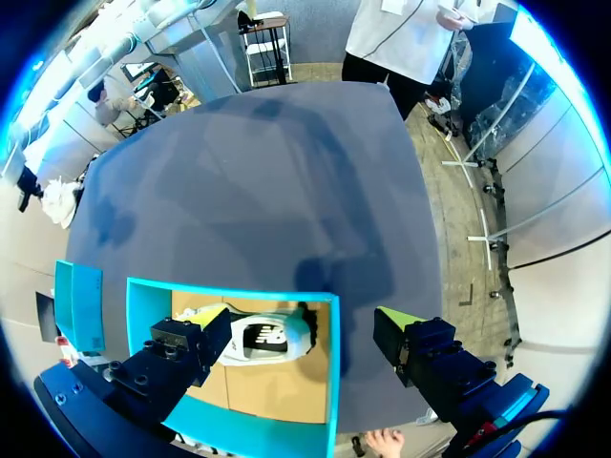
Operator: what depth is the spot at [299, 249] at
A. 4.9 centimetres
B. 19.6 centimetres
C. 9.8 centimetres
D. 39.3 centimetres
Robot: D
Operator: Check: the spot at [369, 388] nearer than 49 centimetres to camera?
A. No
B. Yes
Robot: B
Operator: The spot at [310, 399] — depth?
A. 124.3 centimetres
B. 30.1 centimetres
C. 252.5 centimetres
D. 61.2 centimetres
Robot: B
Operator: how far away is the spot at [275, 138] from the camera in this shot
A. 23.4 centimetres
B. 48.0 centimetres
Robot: B
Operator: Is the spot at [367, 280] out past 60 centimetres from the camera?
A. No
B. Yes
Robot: A
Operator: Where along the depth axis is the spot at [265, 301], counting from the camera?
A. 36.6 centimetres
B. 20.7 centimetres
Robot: A
